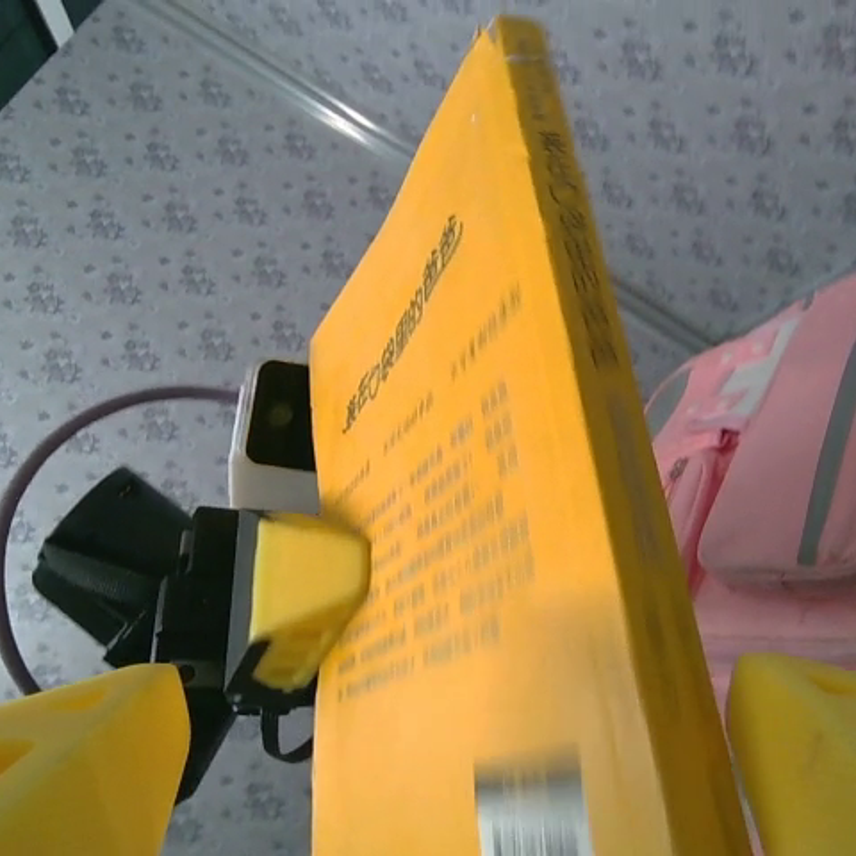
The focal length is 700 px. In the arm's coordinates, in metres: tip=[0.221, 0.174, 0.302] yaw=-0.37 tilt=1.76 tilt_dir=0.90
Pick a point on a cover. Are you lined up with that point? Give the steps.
Cover: pixel (500, 535)
Going straight down, the gripper lands at: (629, 796)
Gap right in the picture ≈ 0.014 m, after correcting for the viewing angle (in raw pixels, the point is left of the landing spot)
Gap up in the picture ≈ 0.044 m
Picture right, in the arm's axes = (cos(yaw), sin(yaw)) = (cos(-0.37), sin(-0.37)) = (0.932, -0.362)
Picture up, in the arm's axes = (-sin(yaw), cos(yaw)) = (0.362, 0.932)
Move = gap right × picture right + gap up × picture up = 0.014 × (0.932, -0.362) + 0.044 × (0.362, 0.932) = (0.029, 0.036) m
New position = tip + move = (0.221, 0.174) + (0.029, 0.036) = (0.250, 0.210) m
Length of the move = √(0.029² + 0.036²) = 0.046 m
Lined up (within 0.02 m)? 0.046 ≥ 0.02, so no
